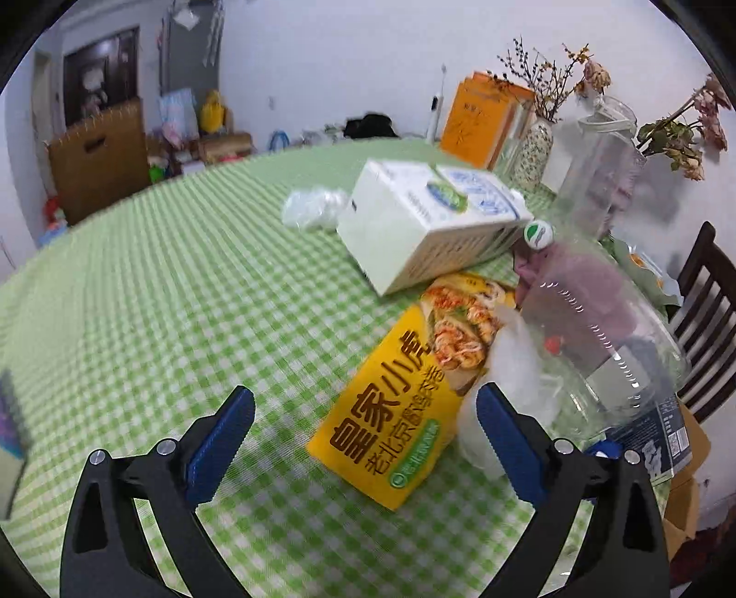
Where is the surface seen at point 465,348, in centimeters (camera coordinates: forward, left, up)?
(17.0, -6.4, -2.5)

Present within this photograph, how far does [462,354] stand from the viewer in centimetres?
16.7

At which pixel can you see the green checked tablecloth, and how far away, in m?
[161,295], 0.199 m

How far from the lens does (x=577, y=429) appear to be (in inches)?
6.42

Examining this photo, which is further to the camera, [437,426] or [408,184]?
[408,184]

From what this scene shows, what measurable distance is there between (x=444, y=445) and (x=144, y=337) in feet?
0.73

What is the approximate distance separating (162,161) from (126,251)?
2595mm

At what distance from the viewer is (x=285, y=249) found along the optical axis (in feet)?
0.85

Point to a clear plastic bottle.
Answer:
(598, 341)

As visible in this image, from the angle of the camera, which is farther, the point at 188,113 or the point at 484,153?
the point at 188,113

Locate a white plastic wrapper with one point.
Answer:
[515, 377]

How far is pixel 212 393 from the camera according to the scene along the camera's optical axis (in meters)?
0.15

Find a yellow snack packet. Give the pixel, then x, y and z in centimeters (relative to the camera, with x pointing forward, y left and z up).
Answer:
(396, 405), at (14.7, -1.8, -5.3)

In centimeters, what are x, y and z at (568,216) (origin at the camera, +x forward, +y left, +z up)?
(38.6, -36.3, 16.3)

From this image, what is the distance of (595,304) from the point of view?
183 millimetres

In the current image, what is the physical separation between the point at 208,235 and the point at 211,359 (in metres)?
0.16

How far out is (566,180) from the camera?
0.37m

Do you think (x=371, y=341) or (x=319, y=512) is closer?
(x=319, y=512)

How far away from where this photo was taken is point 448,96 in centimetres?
57.0

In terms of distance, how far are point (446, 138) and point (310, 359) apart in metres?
0.69

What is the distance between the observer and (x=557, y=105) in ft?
1.28
